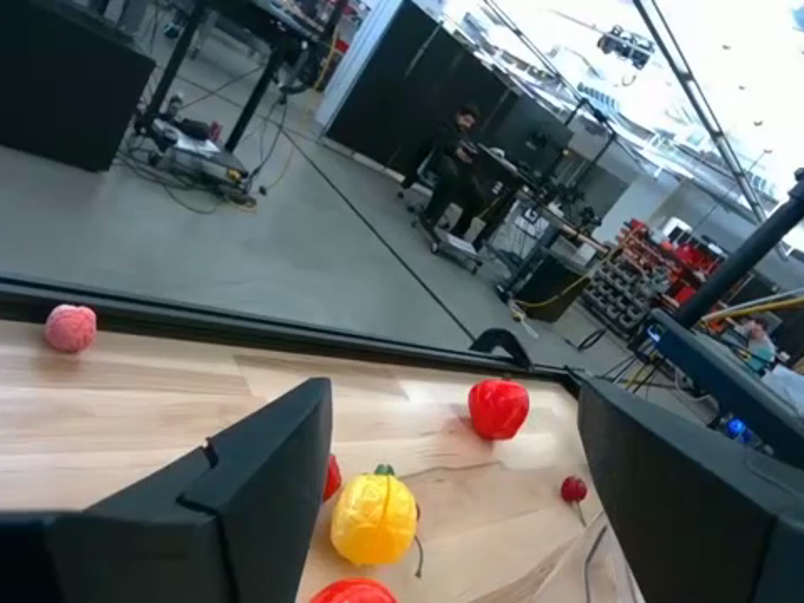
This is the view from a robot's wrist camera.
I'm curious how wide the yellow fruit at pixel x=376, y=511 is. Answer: About 4.5 cm, judging by the image.
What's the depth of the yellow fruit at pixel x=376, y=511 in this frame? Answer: Close to 28.1 cm.
